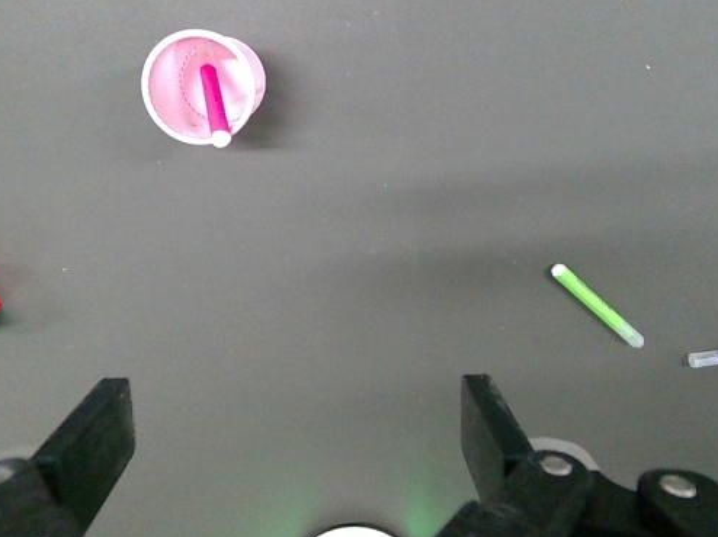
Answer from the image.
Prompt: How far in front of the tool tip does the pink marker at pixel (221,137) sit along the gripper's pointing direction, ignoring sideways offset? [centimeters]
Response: 28.4 cm

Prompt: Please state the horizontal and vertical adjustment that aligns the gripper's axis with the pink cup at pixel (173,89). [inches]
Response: 5.3 in to the left and 5.2 in up

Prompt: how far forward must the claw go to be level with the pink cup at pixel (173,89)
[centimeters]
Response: 35.7 cm

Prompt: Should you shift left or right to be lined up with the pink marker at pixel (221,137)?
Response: left

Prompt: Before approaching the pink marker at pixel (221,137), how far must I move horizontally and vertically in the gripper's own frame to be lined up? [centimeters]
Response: 7.8 cm to the left and 8.7 cm up

